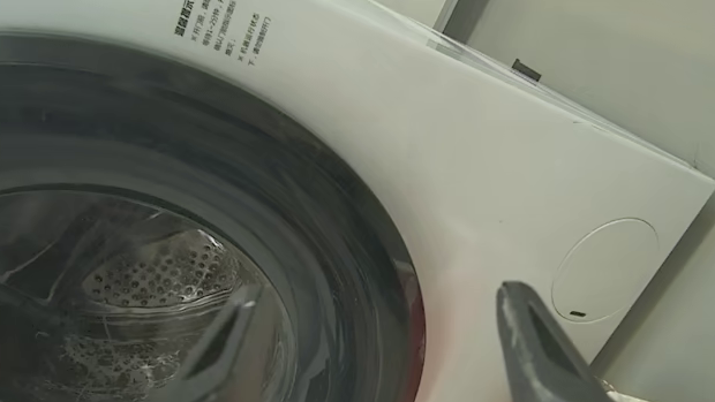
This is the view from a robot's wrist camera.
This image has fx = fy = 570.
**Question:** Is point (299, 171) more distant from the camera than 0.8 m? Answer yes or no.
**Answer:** No.

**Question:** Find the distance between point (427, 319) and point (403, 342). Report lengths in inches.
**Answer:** ~1.4 in.

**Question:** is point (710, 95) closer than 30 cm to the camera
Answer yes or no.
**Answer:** No.

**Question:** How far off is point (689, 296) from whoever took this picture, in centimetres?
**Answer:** ~51.0 cm.

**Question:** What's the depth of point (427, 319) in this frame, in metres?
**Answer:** ~0.460 m.

